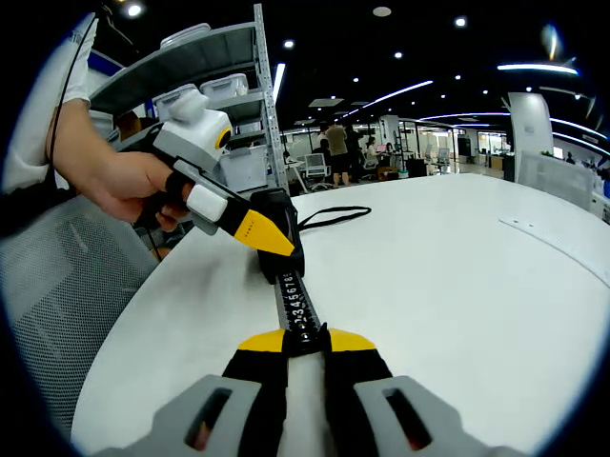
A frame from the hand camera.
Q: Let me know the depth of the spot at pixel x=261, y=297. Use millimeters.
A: 176 mm.
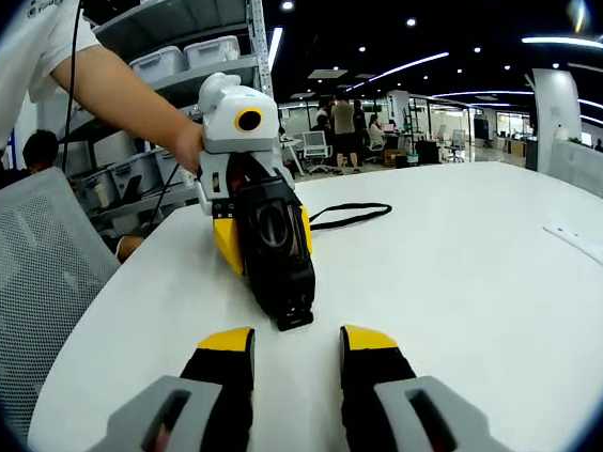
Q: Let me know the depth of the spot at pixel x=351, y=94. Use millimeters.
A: 5330 mm.
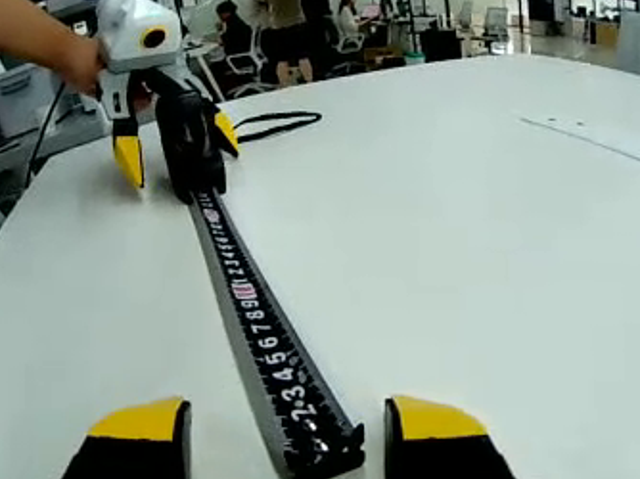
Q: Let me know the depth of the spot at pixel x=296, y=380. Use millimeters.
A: 140 mm.
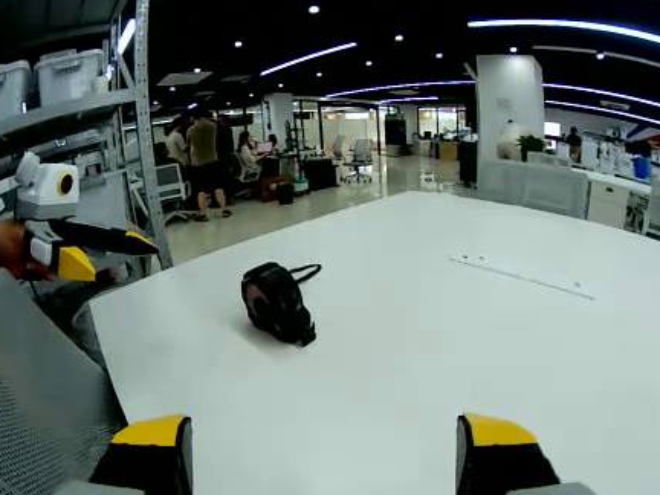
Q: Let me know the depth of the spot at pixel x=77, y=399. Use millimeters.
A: 218 mm.
